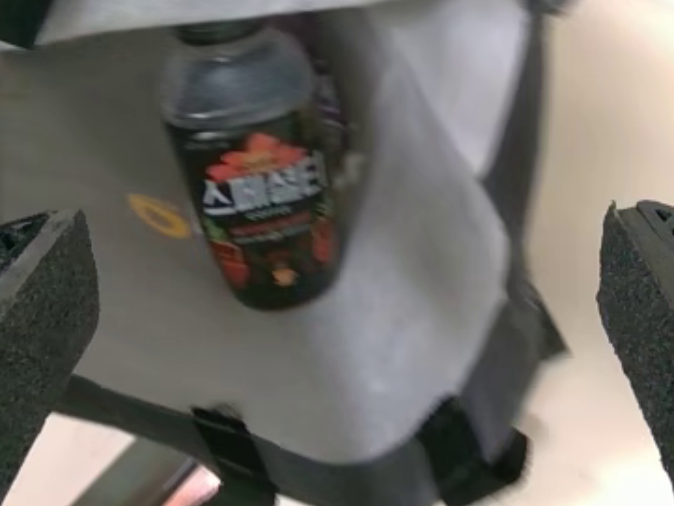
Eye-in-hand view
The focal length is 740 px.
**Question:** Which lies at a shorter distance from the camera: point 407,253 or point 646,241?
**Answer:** Point 646,241

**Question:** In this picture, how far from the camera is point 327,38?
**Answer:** 15 in

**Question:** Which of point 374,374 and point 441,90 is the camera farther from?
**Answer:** Point 374,374

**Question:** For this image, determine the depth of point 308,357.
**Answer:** 15 in

